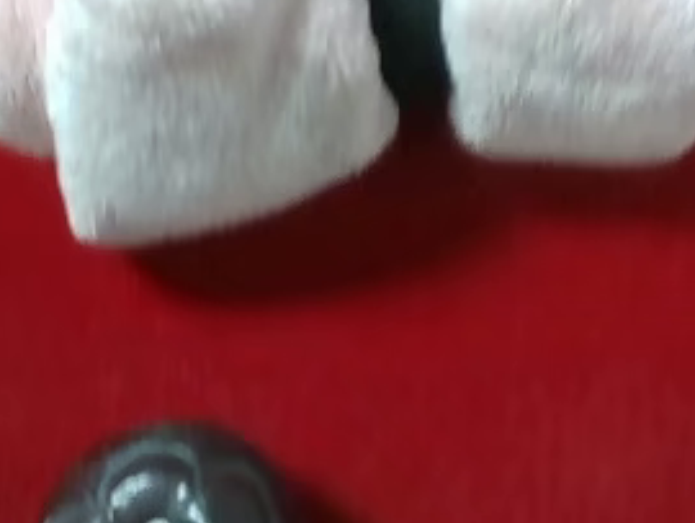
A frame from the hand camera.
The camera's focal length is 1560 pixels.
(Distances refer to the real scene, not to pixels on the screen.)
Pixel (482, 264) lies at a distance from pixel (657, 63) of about 77 mm.
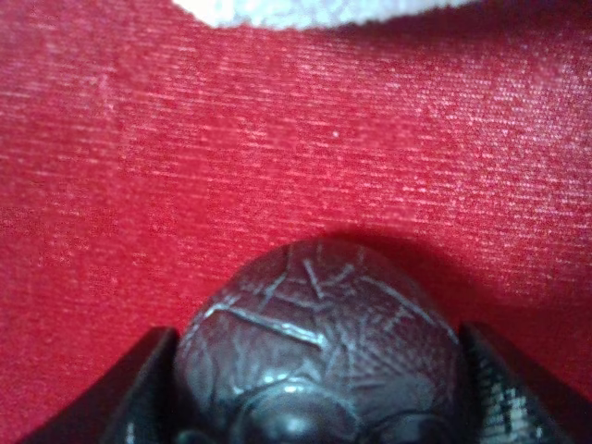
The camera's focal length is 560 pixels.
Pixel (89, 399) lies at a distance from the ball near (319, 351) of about 33 mm.
